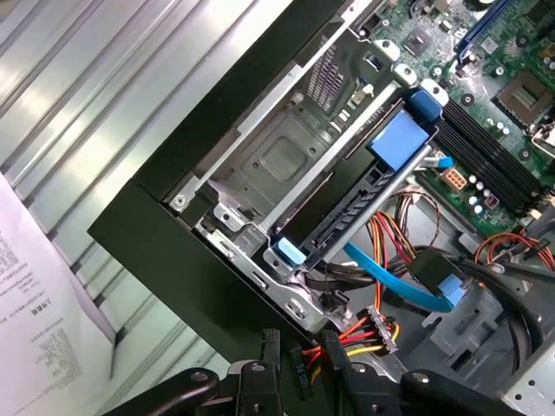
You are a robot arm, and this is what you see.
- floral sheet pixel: Not in the image
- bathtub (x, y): Not in frame
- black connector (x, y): 299,378
